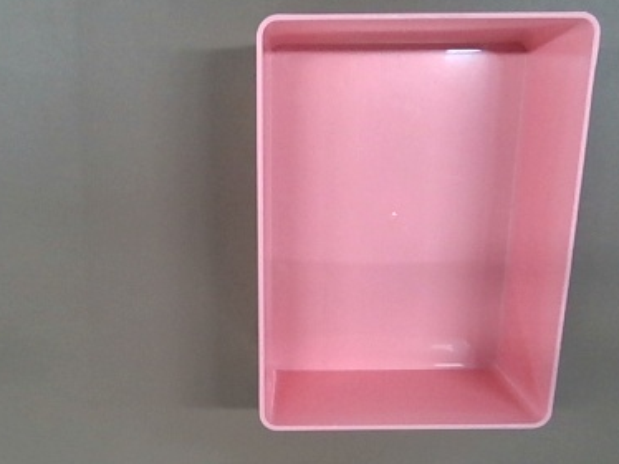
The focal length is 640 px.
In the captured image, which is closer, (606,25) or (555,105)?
(555,105)

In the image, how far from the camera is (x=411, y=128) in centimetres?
57.5

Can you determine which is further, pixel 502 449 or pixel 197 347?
pixel 502 449

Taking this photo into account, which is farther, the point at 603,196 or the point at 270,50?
the point at 603,196

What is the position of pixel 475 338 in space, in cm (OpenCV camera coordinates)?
(15.7, 10.2, 61.9)

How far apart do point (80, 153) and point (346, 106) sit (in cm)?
23.7

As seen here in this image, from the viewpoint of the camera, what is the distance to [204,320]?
0.597m

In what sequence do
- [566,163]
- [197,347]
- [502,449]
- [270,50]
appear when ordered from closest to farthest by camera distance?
[566,163] → [270,50] → [197,347] → [502,449]

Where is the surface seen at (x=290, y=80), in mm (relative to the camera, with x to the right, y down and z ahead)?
(-18, -128, 558)

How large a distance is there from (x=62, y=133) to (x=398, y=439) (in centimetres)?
43.2

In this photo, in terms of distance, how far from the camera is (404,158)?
0.580 meters

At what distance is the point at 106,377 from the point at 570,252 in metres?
0.424

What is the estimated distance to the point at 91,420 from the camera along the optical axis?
607 mm

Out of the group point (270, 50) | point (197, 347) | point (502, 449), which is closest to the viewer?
point (270, 50)

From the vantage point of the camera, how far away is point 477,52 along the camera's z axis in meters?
0.567

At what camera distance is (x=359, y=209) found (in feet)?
1.923

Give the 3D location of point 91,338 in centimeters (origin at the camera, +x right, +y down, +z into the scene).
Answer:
(-20.9, 10.2, 59.1)

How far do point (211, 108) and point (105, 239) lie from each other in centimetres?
15.2

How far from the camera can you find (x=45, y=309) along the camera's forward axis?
0.582m

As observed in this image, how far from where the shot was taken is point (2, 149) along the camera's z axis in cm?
55.1

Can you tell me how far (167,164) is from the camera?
56.6 cm

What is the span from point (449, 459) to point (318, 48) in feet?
1.363

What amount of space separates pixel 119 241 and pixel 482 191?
1.082 feet
